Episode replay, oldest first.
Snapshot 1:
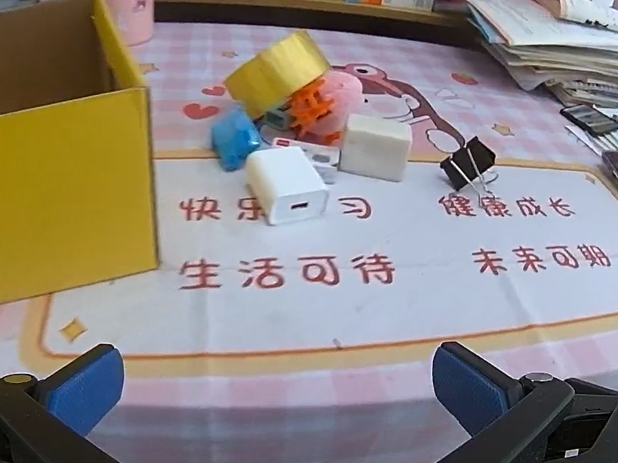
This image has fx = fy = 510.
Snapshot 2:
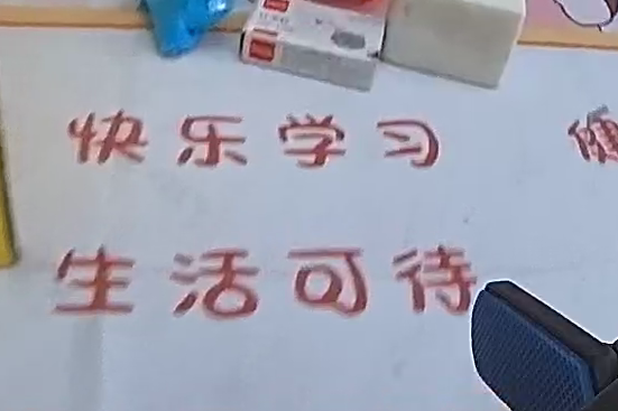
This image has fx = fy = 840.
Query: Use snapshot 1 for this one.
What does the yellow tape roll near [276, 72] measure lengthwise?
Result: approximately 83 mm
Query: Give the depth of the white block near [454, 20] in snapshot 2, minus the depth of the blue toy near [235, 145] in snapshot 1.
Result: -54 mm
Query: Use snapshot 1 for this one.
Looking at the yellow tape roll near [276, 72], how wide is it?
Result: approximately 43 mm
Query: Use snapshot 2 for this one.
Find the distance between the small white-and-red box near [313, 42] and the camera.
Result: approximately 326 mm
